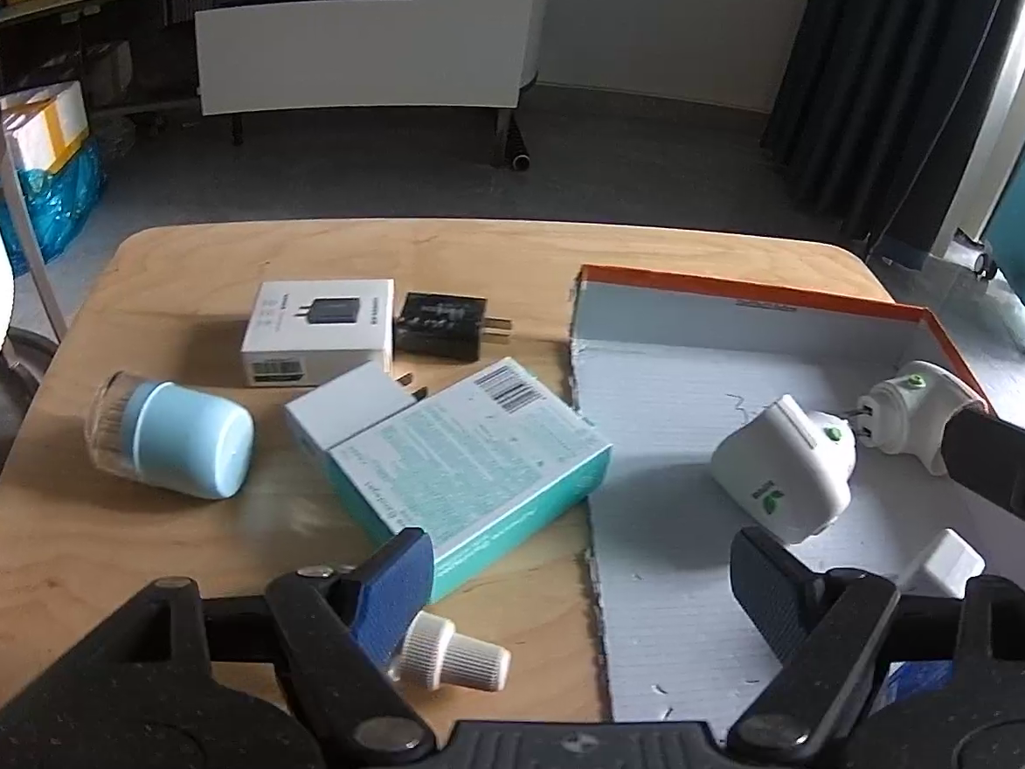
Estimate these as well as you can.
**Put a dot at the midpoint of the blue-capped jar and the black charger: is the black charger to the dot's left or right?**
right

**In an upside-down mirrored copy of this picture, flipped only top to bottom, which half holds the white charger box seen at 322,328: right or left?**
left

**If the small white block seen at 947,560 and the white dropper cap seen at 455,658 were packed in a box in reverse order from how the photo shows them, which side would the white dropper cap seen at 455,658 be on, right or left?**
right

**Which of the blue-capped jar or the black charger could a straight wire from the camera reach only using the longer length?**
the black charger

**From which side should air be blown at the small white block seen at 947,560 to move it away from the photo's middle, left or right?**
left

